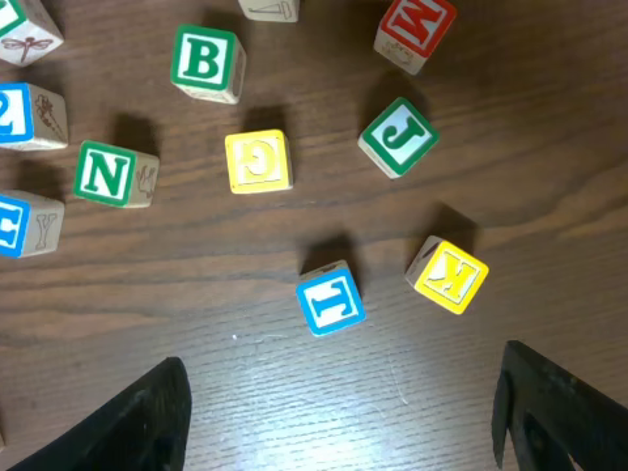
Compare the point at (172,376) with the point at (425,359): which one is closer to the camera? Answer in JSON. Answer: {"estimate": "point at (172,376)"}
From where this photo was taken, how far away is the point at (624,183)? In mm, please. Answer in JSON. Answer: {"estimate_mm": 241}
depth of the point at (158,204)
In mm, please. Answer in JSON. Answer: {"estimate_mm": 254}
